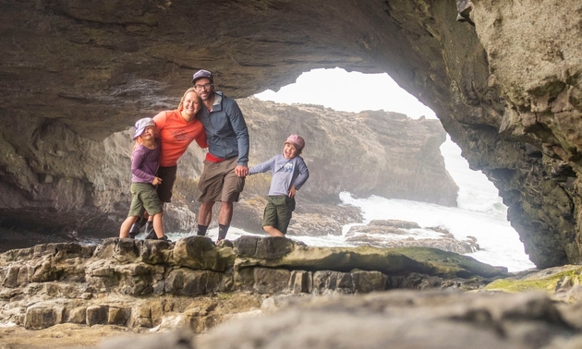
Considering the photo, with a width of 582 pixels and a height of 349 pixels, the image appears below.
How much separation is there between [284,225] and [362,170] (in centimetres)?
2179

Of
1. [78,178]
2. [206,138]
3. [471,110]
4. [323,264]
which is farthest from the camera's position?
[78,178]

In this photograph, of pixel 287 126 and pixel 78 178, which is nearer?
pixel 78 178

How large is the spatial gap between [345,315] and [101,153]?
12.0m

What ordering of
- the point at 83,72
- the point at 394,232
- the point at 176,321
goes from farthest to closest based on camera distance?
the point at 394,232 → the point at 83,72 → the point at 176,321

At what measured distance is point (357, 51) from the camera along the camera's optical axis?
8.59 metres

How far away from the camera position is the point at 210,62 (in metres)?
8.92

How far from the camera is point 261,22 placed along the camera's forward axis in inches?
296

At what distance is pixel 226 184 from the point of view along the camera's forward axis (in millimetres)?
5477

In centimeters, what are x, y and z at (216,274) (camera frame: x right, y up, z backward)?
(-69, -93, -460)

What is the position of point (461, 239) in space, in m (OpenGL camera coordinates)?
(6.87, -2.63, -20.09)

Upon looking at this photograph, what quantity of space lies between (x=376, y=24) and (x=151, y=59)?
13.1ft

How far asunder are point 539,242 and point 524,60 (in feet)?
18.3

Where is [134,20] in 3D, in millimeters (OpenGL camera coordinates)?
(-2292, 2252, -7297)

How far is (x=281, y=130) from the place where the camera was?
80.3ft

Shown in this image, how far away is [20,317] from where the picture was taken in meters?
4.13

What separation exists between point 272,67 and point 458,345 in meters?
8.85

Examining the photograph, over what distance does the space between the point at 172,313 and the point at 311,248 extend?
1367 mm

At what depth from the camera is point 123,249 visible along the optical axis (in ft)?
15.5

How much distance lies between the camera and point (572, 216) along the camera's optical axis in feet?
21.6

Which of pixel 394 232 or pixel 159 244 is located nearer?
pixel 159 244

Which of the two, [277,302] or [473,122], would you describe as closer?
[277,302]

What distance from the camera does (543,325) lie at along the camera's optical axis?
106 centimetres
